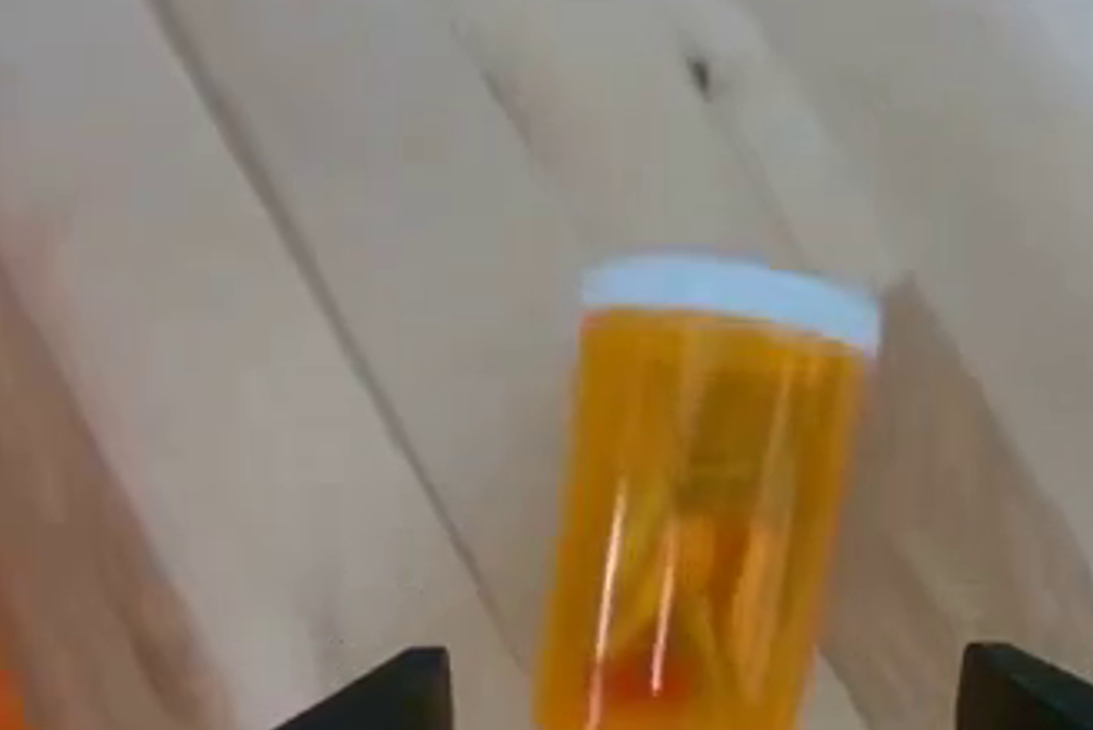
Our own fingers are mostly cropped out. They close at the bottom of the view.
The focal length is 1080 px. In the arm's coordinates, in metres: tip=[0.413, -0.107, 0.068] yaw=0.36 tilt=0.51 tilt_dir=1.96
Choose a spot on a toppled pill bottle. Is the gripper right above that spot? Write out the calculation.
Toppled pill bottle: pixel (704, 521)
Spot straight below the gripper: (694, 691)
Error right in the picture ~ 0.001 m
Error up in the picture ~ 0.023 m
Picture right, in the arm's axes = (cos(yaw), sin(yaw)) = (cos(0.36), sin(0.36)) = (0.936, 0.352)
Picture up, in the arm's axes = (-sin(yaw), cos(yaw)) = (-0.352, 0.936)
Move = error right * picture right + error up * picture up = 0.001 * (0.936, 0.352) + 0.023 * (-0.352, 0.936) = (-0.007, 0.022) m
New position = tip + move = (0.413, -0.107) + (-0.007, 0.022) = (0.406, -0.085) m
Length of the move = sqrt((-0.007)**2 + 0.022**2) = 0.023 m
Lined up (within 0.02 m)? 0.023 >= 0.02, so no
